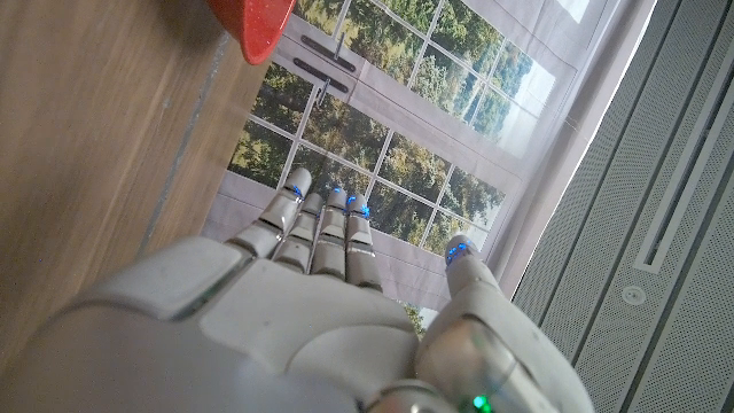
Prompt: Find which of the surface at column 405, row 275 and the surface at column 194, row 220 lies farther from the camera. Tell me briefly.
Response: the surface at column 405, row 275

Prompt: Say how much deeper the surface at column 651, row 104 sits than the surface at column 240, row 113. Tell me briefly.
Response: Looks like 77.5 centimetres.

Prompt: When you look at this photo, can you tell me which of the two, the surface at column 559, row 177 or the surface at column 609, row 303, is positioned farther away from the camera that took it? Answer in a sentence.
Response: It would be the surface at column 609, row 303.

Prompt: Give an estimate of the distance between the surface at column 405, row 275 and the surface at column 559, row 177. Answer in a sentence.
Response: The distance is about 53.5 centimetres.

Prompt: Estimate the camera's range to the surface at column 641, row 263. Tell me briefly.
Response: Maybe 106.5 centimetres.

